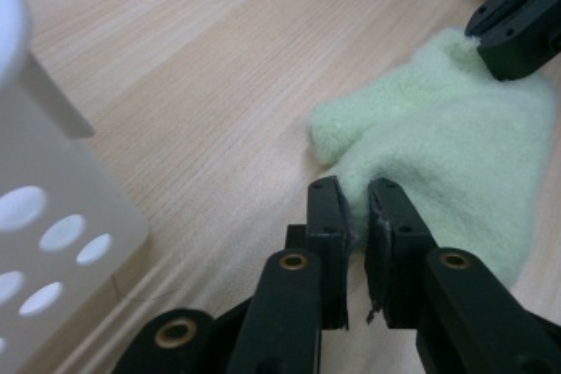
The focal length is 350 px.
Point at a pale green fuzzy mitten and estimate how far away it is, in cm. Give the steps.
Pixel: (444, 129)
Opposite edges: (331, 102), (539, 177)
Apparent span = √((539 - 331)² + (177 - 102)²) = 221 px
Real span ≈ 6.8 cm
Distance = focal length × real span / apparent span = 350 × 6.8 / 221 = 10.8 cm
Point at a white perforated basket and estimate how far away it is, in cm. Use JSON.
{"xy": [66, 228], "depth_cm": 7.4}
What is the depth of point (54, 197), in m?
0.066
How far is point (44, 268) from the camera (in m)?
0.076
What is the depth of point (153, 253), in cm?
11.1
